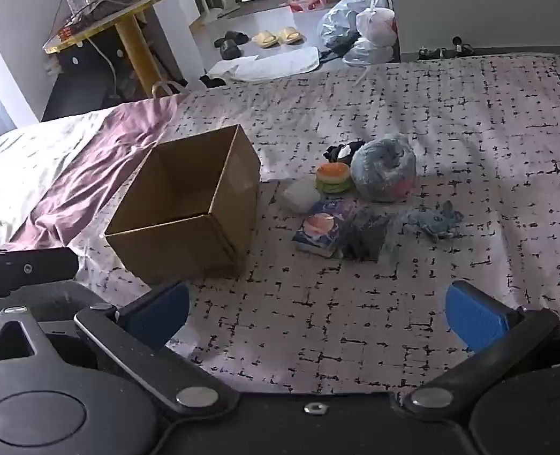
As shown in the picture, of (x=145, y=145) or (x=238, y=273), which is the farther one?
(x=145, y=145)

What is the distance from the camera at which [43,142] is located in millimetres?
1044

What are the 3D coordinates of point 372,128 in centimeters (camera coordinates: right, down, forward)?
(14.4, -15.5, 60.0)

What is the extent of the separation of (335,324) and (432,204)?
0.19m

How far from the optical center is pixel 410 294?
1.260ft

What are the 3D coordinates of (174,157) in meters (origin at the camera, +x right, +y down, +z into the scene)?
(-0.160, -0.102, 0.580)

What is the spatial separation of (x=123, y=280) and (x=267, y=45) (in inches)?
78.24

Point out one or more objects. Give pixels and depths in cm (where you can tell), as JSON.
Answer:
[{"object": "fluffy plush", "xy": [383, 167], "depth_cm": 44.8}, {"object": "packet", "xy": [323, 229], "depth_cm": 44.9}, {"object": "box", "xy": [193, 219]}]

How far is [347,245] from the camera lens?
42.6cm

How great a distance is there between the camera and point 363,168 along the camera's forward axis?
0.45 m

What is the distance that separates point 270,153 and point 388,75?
286 millimetres

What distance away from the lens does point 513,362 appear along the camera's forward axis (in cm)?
6.2

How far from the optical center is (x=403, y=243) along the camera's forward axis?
0.42 meters

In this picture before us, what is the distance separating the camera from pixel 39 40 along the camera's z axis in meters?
1.49

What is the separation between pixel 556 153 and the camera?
0.43 metres

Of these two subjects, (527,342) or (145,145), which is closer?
(527,342)

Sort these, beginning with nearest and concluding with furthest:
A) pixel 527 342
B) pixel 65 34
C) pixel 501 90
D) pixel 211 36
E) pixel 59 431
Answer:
pixel 59 431
pixel 527 342
pixel 501 90
pixel 65 34
pixel 211 36

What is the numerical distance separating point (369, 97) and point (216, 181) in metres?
0.31
